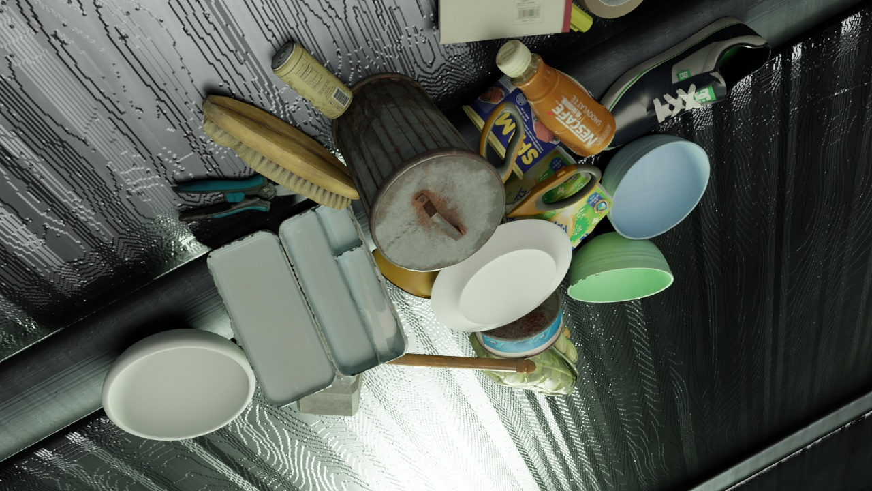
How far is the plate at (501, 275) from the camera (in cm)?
76.1
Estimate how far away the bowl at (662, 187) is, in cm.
85.1
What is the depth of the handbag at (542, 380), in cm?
96.4
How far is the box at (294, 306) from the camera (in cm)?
73.9
